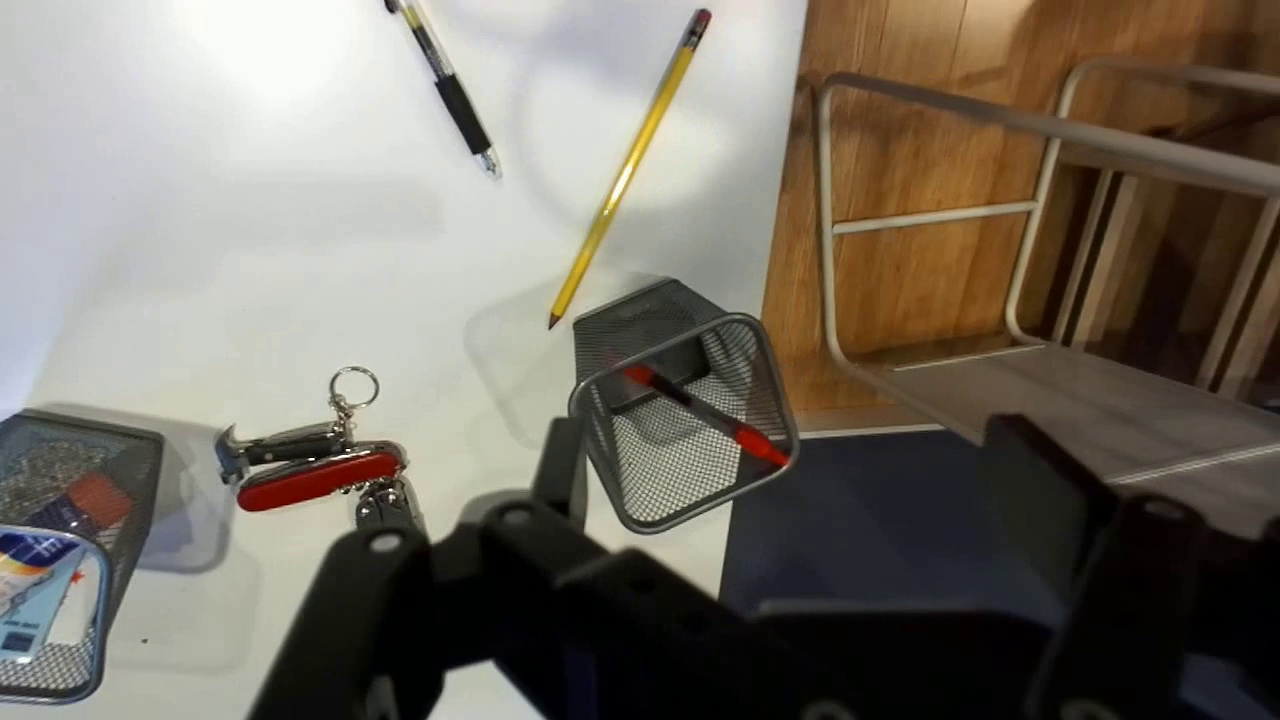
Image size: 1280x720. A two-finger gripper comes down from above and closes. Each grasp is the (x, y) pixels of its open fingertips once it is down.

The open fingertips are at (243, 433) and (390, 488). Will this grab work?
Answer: No

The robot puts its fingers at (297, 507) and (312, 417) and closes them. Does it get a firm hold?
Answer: Yes

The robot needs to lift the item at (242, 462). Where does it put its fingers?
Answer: [[302, 506], [332, 420]]

